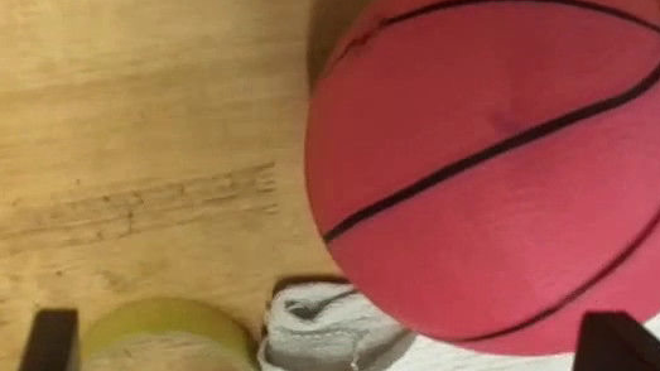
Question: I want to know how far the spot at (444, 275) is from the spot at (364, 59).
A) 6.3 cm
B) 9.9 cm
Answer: A

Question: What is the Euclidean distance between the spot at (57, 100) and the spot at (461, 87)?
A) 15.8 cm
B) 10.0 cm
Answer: A

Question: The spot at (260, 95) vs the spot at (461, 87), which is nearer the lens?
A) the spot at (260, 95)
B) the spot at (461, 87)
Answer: B

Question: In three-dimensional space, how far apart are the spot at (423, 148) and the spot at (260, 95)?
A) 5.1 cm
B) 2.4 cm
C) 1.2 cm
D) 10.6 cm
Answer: D

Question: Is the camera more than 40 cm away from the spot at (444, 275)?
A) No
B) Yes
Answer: A

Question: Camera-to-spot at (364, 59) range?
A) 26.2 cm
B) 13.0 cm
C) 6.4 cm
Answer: A

